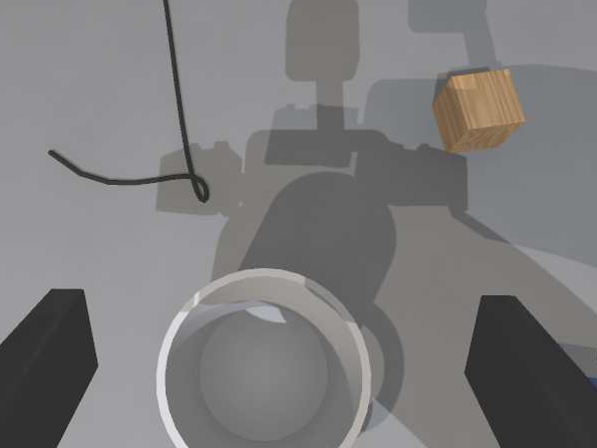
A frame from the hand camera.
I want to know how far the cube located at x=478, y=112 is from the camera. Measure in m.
0.274 m.

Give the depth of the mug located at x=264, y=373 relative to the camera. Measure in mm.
254 mm.

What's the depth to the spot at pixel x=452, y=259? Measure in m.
0.284 m.

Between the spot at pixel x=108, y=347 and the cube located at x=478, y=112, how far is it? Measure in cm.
24.2 cm.

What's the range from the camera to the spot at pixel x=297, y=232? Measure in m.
0.282 m.

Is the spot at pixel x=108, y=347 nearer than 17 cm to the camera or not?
Nope.

